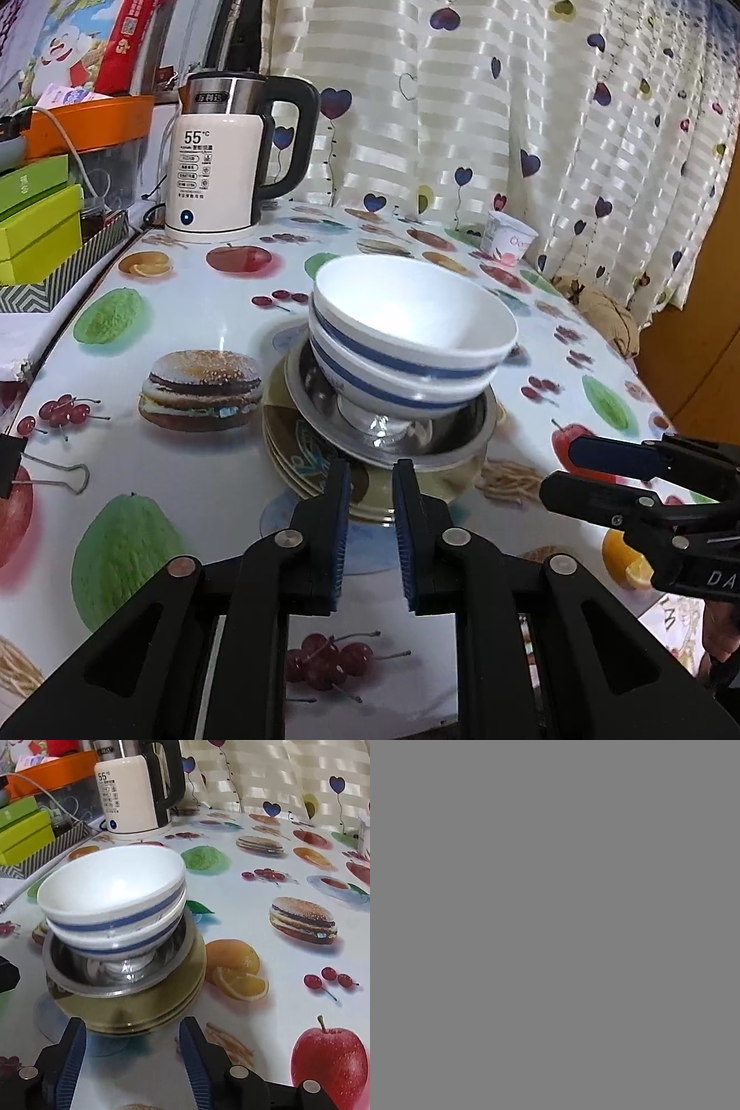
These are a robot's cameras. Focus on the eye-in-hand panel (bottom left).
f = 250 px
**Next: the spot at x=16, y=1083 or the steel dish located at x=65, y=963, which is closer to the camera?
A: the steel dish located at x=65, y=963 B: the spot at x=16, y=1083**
B

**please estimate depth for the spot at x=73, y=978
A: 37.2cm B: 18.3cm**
B

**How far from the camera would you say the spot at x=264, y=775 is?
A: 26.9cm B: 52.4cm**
B

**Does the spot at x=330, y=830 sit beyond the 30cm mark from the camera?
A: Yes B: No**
A

